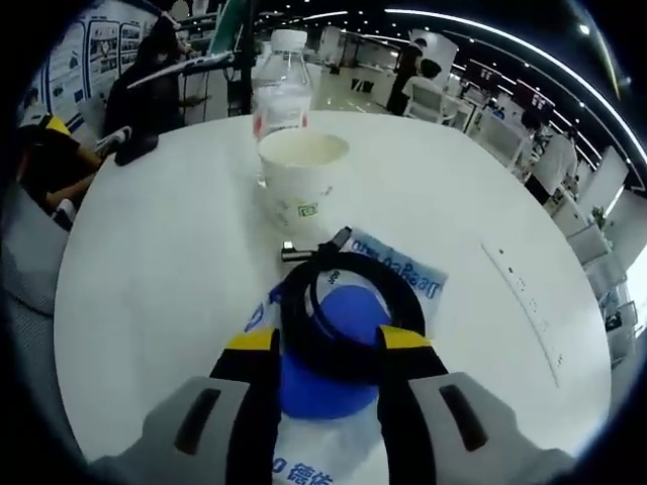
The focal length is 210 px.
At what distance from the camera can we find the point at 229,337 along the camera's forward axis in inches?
5.25

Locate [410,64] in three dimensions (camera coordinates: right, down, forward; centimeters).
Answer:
(124.6, -259.5, 219.3)

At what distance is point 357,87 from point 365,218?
16.941 ft

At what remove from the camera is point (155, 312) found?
0.418ft

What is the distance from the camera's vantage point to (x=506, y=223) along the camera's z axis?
1.000 ft

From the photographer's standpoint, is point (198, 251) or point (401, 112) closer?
point (198, 251)

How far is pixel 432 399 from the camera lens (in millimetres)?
48

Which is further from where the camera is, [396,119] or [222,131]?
[396,119]

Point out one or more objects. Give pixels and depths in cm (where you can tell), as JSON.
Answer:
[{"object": "flat white-and-blue wipes pack", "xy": [423, 283], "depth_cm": 17.2}, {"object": "round desk", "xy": [152, 253], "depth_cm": 16.0}, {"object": "clear plastic bottle", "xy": [281, 86]}, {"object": "flush power strip", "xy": [528, 303]}, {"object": "black coiled cable", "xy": [349, 313]}, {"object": "white paper cup", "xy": [301, 187], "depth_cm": 15.6}]

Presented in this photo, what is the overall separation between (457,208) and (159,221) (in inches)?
16.08

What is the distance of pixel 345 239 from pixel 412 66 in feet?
11.378

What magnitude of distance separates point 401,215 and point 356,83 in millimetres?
5190

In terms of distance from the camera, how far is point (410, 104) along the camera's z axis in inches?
83.76

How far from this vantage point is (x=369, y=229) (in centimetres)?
22.7

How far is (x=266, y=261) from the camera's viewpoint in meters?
0.181

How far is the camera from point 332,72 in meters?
4.445

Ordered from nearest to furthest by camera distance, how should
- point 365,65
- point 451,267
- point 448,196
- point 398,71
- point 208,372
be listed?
point 208,372
point 451,267
point 448,196
point 398,71
point 365,65

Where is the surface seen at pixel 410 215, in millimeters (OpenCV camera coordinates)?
(106, -29, 255)
